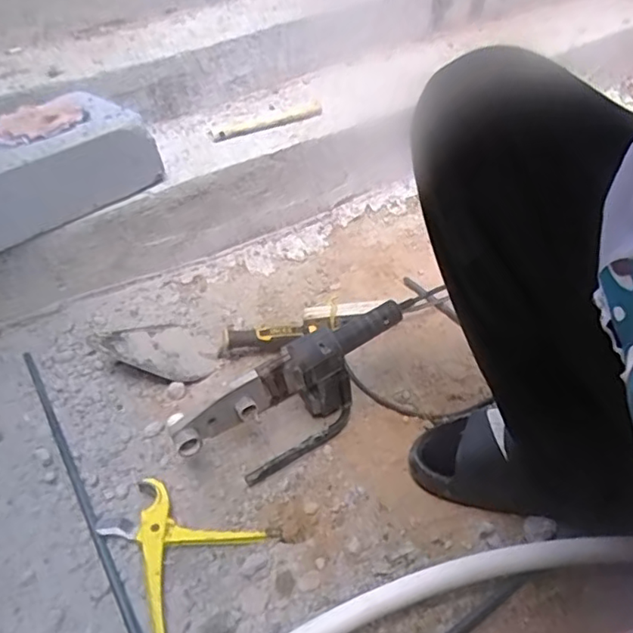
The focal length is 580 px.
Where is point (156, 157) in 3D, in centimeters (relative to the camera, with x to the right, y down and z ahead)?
(-24.2, -24.1, 89.9)

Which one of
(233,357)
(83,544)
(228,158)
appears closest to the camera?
(83,544)

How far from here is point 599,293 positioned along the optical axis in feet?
1.080

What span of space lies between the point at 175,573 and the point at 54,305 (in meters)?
0.483

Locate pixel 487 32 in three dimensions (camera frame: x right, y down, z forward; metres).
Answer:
(0.434, -0.718, 1.472)

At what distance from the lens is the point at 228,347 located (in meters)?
0.863

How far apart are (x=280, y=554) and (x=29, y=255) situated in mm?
557

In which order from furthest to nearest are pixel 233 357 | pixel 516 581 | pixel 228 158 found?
1. pixel 228 158
2. pixel 233 357
3. pixel 516 581

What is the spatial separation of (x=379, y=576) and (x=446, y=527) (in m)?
0.097

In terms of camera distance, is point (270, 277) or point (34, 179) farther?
point (270, 277)

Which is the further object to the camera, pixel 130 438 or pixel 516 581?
pixel 130 438

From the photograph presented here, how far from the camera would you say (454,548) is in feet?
2.076

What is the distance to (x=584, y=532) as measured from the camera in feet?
1.976

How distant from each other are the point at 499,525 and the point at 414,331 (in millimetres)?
336

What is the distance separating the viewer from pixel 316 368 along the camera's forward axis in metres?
0.705

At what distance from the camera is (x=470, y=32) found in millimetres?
1446

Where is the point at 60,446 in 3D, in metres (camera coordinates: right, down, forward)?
(-0.329, 0.168, 0.761)

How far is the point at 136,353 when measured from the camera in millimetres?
836

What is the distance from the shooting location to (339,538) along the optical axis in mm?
657

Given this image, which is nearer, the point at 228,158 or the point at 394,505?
the point at 394,505

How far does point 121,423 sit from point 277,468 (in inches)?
9.37

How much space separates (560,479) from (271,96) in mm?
950

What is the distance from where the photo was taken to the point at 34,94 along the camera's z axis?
1031 mm
